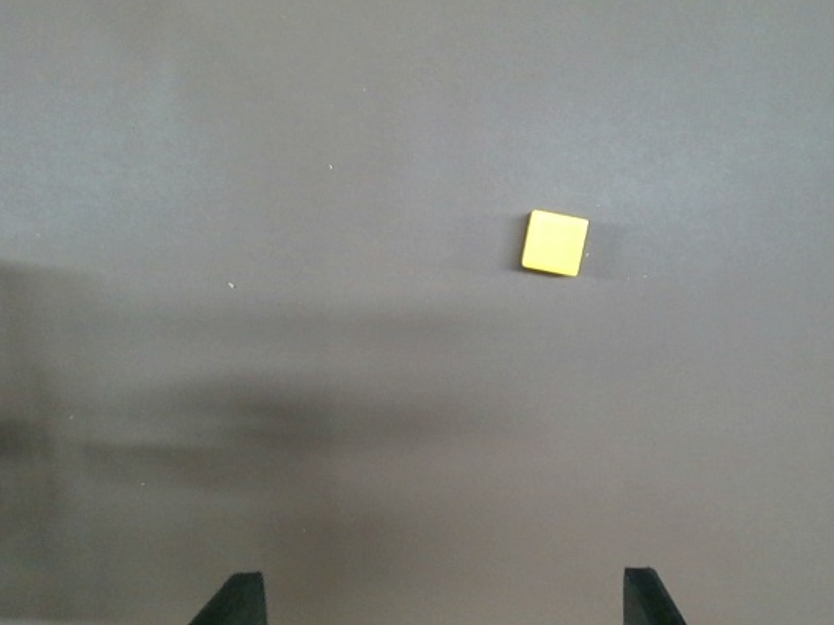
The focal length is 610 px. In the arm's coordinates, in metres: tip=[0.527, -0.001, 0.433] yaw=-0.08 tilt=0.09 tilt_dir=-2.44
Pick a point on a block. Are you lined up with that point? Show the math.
Block: at (556, 236)
Spot straight below the gripper: (500, 337)
Error right in the image ~ 0.052 m
Error up in the image ~ 0.095 m
Image right, in the arm's axes = (cos(yaw), sin(yaw)) = (cos(-0.08), sin(-0.08)) = (0.997, -0.080)
Image up, in the arm's axes = (-sin(yaw), cos(yaw)) = (0.080, 0.997)
Move = error right * image right + error up * image up = 0.052 * (0.997, -0.080) + 0.095 * (0.080, 0.997) = (0.059, 0.091) m
Goal = tip + move = (0.527, -0.001) + (0.059, 0.091) = (0.586, 0.090) m
Length of the move = sqrt(0.059**2 + 0.091**2) = 0.108 m
Lined up (within 0.02 m)? 0.108 >= 0.02, so no
